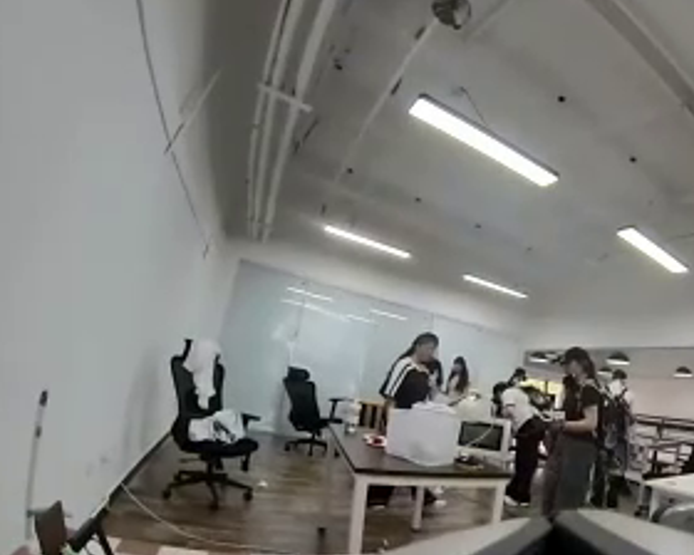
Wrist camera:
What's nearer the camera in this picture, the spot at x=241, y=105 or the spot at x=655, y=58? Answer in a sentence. For the spot at x=241, y=105 versus the spot at x=655, y=58, closer to the camera is the spot at x=655, y=58.
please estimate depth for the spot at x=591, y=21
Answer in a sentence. The spot at x=591, y=21 is at a depth of 1.85 metres.
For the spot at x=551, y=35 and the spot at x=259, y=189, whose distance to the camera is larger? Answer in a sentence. Checking the spot at x=551, y=35 against the spot at x=259, y=189, the farther from the camera turns out to be the spot at x=259, y=189.
